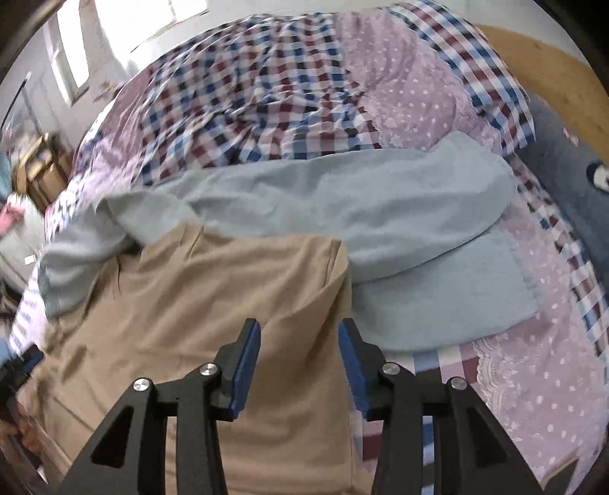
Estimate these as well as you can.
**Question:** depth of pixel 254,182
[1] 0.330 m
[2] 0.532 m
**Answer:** [1] 0.330 m

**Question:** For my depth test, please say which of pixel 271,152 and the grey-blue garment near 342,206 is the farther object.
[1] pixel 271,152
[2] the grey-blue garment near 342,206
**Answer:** [1] pixel 271,152

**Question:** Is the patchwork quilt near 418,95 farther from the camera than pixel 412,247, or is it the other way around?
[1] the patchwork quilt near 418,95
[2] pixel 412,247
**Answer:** [1] the patchwork quilt near 418,95

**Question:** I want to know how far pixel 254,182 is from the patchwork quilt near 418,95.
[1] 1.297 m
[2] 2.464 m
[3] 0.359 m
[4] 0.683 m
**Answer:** [3] 0.359 m

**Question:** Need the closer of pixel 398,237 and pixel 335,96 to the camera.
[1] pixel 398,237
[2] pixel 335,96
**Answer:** [1] pixel 398,237

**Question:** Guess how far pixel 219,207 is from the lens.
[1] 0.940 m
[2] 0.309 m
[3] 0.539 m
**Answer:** [2] 0.309 m

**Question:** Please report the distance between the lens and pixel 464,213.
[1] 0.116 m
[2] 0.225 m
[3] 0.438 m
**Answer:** [2] 0.225 m

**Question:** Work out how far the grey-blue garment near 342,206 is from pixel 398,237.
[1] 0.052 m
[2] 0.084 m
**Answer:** [2] 0.084 m

